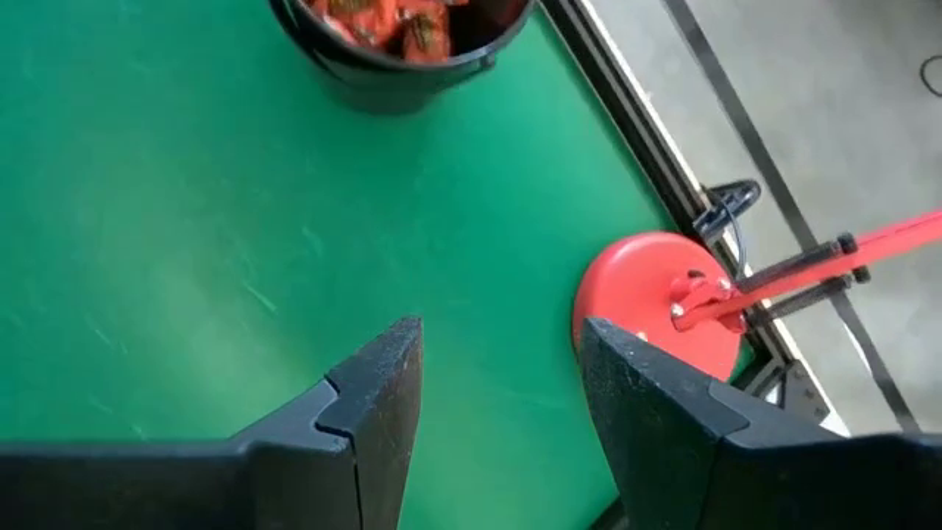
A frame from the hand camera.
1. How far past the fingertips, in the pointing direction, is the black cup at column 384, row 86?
approx. 18.3 centimetres
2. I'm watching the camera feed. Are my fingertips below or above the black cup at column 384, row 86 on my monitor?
below
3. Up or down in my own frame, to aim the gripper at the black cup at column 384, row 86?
up
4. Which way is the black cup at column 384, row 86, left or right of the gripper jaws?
left
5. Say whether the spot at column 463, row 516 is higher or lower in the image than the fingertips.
lower
